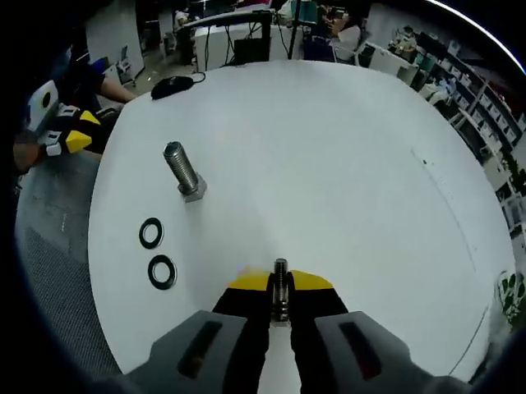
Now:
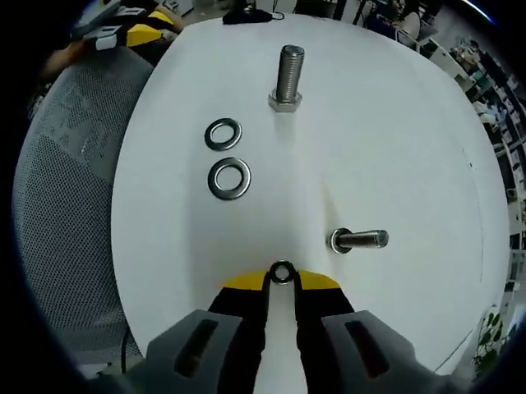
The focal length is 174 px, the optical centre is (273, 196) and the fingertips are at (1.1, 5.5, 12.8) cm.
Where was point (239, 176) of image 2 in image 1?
[168, 269]
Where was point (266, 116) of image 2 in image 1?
[179, 208]
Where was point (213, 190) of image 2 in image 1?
[154, 283]
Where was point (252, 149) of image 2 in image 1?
[174, 243]
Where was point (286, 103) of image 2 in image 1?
[193, 192]
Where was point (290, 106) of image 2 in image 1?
[196, 194]
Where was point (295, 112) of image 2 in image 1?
[203, 197]
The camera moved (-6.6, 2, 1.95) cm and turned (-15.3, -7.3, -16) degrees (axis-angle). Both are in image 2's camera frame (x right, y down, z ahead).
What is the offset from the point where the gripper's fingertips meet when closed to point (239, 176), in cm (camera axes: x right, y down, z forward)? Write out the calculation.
Match in image 1: (168, 269)
Lens distortion: too large to triangulate
Depth by eye ≈ 13.9 cm
Right of the camera = (x − centre x) × depth / focal length = (239 − 273) × 13.9 / 174 = -2.7 cm
Down from the camera = (y − centre y) × depth / focal length = (176 − 196) × 13.9 / 174 = -1.6 cm
From the fingertips = (right, down, depth) − fingertips = (-2.7, -1.6, 13.9) − (1.1, 5.5, 12.8) = (-3.8, -7.1, 1.1) cm
Between the fingers? no
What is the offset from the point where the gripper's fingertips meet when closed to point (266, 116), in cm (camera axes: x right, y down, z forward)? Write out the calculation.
Match in image 1: (179, 208)
Lens distortion: too large to triangulate
Depth by eye ≈ 15.7 cm
Right of the camera ≈ -0.7 cm
Down from the camera ≈ -7.8 cm
From the fingertips = (right, down, depth) − fingertips = (-0.7, -7.8, 15.7) − (1.1, 5.5, 12.8) = (-1.8, -13.3, 2.9) cm
Between the fingers? no
